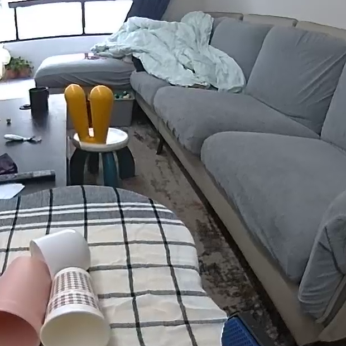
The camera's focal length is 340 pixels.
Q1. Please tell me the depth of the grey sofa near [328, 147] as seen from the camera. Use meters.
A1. 1.294 m

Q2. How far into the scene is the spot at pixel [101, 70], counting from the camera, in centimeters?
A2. 246.2 cm

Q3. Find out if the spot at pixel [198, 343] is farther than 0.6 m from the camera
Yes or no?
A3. no

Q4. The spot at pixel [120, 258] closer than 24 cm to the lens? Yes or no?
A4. no

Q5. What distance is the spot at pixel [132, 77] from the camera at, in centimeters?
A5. 239.1 cm

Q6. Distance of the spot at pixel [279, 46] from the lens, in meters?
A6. 1.798 m

